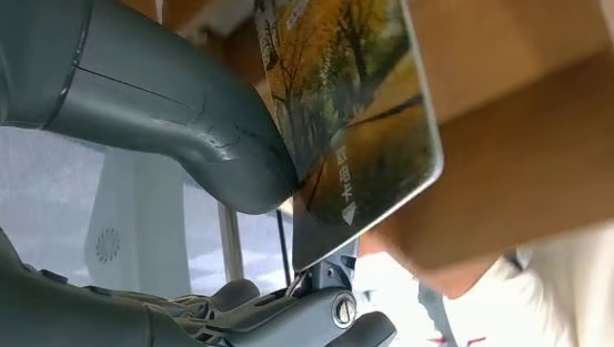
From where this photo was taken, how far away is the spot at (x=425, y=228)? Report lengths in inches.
7.7

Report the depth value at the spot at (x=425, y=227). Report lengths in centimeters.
19.5

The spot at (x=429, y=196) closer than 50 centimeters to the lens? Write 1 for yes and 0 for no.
1

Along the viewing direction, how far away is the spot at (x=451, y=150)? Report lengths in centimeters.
20.0

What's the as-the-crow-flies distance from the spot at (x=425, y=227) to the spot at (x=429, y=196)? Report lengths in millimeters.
13

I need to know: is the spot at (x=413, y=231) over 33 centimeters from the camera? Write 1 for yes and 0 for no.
0

